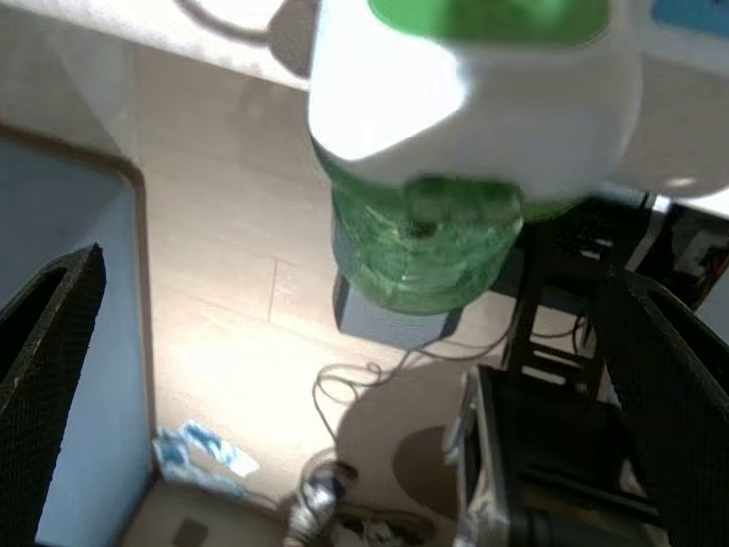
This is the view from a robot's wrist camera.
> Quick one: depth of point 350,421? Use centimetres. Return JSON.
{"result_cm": 163.1}
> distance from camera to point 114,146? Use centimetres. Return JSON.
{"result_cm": 126.9}
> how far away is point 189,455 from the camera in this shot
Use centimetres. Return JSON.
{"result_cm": 195.4}
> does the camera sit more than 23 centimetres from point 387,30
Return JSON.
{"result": false}
